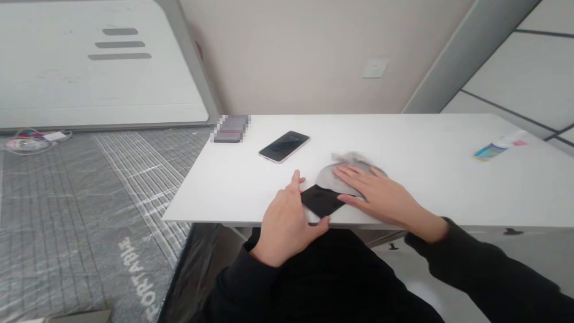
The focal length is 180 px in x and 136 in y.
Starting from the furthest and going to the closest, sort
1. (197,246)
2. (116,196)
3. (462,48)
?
(462,48) > (116,196) > (197,246)

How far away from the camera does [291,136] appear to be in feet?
1.62

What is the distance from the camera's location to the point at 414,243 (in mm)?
299

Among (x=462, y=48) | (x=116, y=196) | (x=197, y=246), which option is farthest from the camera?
(x=462, y=48)

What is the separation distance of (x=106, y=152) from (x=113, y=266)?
596 mm

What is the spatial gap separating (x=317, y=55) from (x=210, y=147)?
0.82 m

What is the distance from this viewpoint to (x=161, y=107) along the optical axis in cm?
75.3

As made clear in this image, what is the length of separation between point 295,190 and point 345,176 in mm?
136

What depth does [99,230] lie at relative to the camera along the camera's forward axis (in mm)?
497

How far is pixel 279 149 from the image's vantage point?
0.46 meters

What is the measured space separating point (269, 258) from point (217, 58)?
95.4 cm

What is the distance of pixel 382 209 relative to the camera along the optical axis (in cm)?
31.1

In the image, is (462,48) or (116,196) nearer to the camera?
(116,196)

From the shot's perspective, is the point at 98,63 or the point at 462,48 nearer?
the point at 98,63

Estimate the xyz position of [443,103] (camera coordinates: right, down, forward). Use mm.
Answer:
(696, -346, 806)

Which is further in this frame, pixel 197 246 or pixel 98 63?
pixel 98 63

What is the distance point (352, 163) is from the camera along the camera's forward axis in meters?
0.41

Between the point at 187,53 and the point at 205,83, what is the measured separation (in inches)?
5.28

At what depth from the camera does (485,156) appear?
0.42 metres

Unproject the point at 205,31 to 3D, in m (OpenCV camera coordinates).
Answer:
(-0.327, -0.690, 0.674)

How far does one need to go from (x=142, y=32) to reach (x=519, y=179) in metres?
1.19

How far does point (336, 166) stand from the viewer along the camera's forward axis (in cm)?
41.2

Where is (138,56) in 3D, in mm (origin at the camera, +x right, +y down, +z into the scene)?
(-503, -470, 572)
